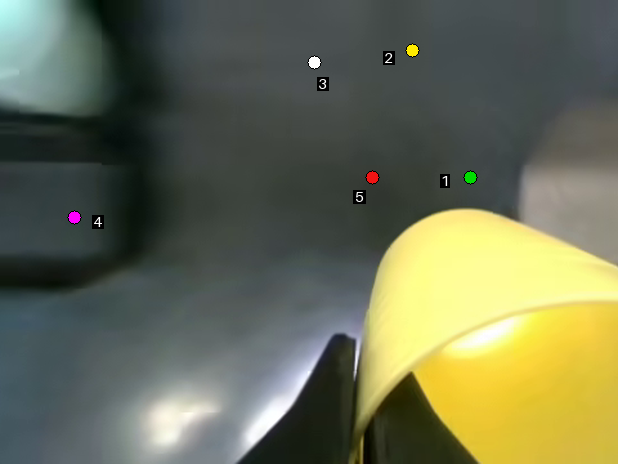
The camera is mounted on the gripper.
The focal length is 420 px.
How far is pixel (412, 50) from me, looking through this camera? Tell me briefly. Somewhere near 0.31m.
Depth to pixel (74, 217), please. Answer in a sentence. It's 0.28m away.
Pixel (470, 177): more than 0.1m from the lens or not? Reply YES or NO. YES
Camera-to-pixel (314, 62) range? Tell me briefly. 0.30m, roughly.
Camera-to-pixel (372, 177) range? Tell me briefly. Depth: 0.29m.
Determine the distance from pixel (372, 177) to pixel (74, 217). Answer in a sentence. They're about 0.20m apart.
